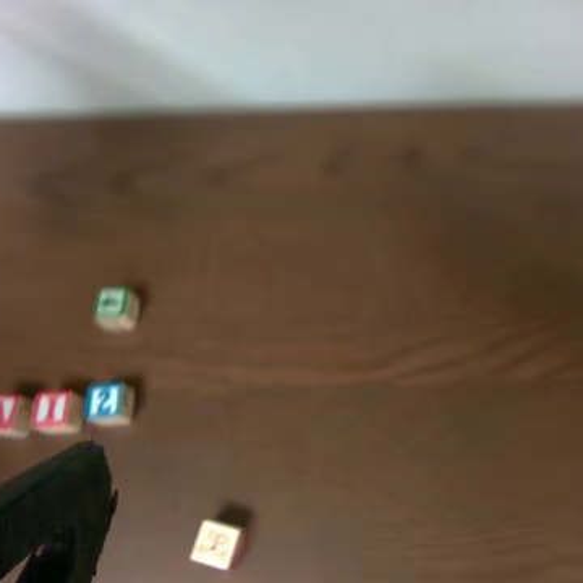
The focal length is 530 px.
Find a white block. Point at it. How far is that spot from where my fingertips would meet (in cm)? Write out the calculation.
Where the fingertips would meet: pixel (356, 481), depth ≈ 9.5 cm
White block: pixel (221, 536), depth ≈ 41.3 cm
Forward = object depth − fingertip depth = 41.3 − 9.5 = 31.8 cm
Right of the fingertips ≈ -10.8 cm
Down from the fingertips ≈ 16.1 cm
Straight-line distance = √(forward² + right² + down²) = √(31.8² + (-10.8)² + 16.1²) = 37.2 cm
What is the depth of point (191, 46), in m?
0.594
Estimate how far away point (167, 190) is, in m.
0.590
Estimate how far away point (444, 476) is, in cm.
46.2
